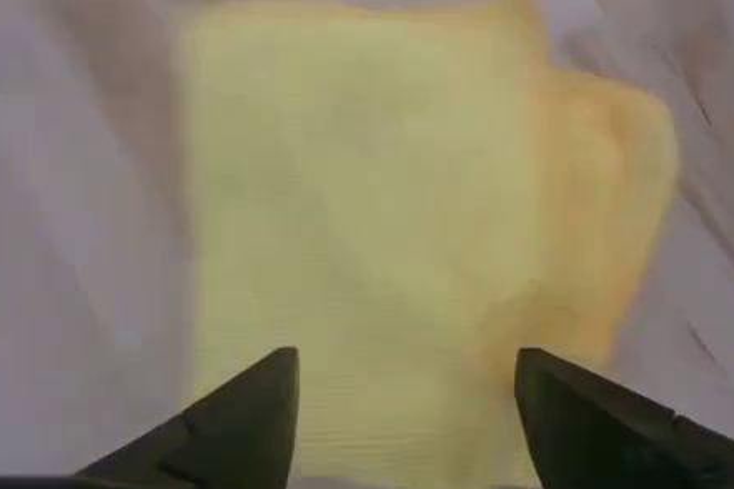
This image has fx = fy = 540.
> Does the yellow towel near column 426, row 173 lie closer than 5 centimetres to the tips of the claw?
nope
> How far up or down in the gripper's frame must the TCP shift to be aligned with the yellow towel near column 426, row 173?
2.5 centimetres up
